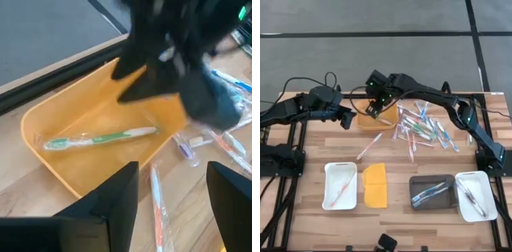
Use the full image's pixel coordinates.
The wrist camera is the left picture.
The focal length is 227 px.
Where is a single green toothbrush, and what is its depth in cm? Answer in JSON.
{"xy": [102, 137], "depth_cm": 34.7}
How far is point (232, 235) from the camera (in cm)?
7.9
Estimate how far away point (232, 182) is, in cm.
8.1
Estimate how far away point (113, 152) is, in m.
0.353
